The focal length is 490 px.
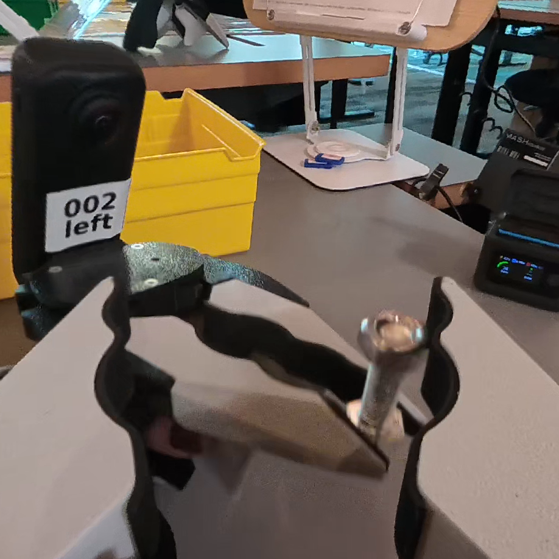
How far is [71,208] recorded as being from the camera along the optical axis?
20.3 centimetres

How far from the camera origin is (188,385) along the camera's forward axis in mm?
141

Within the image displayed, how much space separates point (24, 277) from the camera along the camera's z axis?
0.654ft

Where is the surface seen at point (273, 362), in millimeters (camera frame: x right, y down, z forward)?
(-2, 31, 178)

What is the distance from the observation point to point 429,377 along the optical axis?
107mm

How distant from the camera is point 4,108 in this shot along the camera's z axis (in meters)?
0.493

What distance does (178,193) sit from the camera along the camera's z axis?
396mm

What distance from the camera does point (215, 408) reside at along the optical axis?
0.449 feet

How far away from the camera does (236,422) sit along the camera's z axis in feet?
0.444

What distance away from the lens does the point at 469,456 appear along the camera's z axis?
75 millimetres
